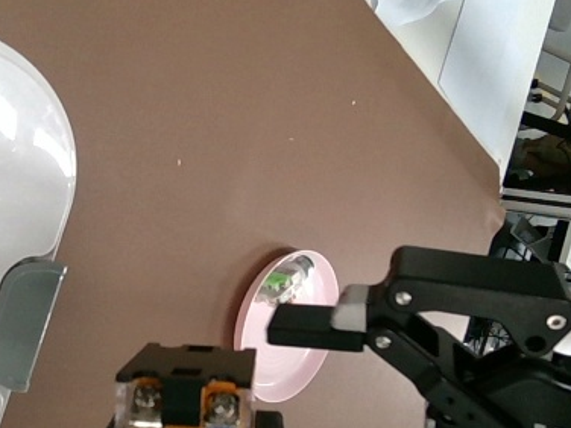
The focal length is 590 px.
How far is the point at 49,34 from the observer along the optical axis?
41.6 centimetres

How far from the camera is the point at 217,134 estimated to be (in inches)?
22.25

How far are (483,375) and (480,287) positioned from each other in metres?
0.039

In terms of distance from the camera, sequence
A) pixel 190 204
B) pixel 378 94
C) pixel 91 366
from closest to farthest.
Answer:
1. pixel 91 366
2. pixel 190 204
3. pixel 378 94

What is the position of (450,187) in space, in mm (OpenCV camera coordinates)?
(269, -42, 1002)

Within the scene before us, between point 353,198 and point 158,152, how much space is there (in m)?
0.330

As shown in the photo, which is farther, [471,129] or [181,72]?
[471,129]

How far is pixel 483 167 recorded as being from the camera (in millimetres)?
1101

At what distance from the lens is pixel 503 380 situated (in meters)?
0.210

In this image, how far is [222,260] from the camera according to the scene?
1.961ft

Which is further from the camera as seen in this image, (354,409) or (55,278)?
(354,409)

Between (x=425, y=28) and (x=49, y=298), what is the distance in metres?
0.732

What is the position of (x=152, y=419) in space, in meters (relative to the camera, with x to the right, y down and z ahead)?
(-0.027, 0.042, 0.116)

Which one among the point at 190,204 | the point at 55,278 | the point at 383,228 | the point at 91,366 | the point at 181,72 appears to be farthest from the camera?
the point at 383,228

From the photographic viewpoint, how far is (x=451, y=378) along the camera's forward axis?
0.699 feet

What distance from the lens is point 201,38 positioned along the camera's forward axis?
531 mm

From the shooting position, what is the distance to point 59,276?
0.894 ft

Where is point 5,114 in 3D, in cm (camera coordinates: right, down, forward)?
(-12.2, -4.3, 24.8)

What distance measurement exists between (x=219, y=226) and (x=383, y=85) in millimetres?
332

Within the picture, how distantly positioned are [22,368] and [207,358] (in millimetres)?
173

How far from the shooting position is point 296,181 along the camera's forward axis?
67.5 cm

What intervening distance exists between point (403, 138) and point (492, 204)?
0.399 metres
